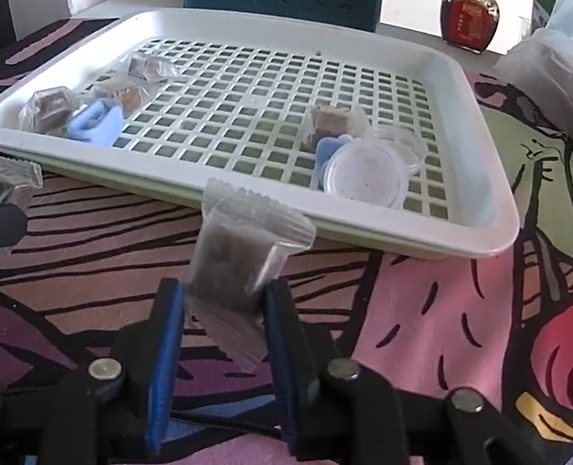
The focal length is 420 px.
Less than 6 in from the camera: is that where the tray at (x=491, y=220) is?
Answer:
no
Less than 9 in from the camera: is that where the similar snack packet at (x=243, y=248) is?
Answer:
yes
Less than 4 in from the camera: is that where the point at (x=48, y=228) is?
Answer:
no
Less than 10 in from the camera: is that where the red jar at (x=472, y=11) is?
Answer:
no
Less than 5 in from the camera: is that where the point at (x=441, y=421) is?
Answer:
yes
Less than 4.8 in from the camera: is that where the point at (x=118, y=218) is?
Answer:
no
